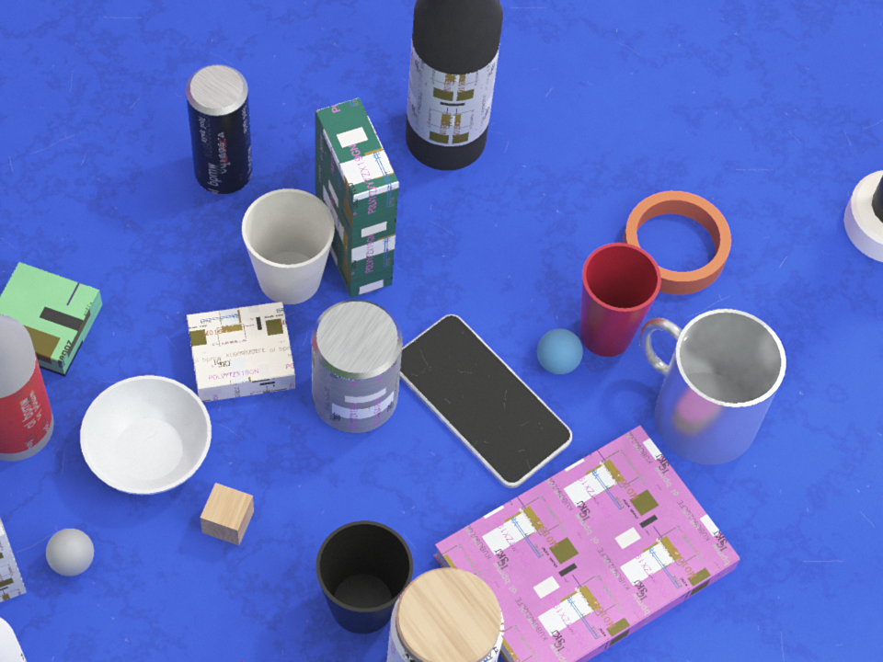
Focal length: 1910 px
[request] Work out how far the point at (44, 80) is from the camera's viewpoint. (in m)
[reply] 1.79 m
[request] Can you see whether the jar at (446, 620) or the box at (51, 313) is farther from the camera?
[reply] The box
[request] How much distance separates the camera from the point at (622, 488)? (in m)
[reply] 1.60 m
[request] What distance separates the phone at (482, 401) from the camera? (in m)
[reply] 1.65 m
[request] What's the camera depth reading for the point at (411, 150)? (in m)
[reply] 1.77 m
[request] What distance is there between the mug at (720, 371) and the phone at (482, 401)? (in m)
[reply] 0.21 m
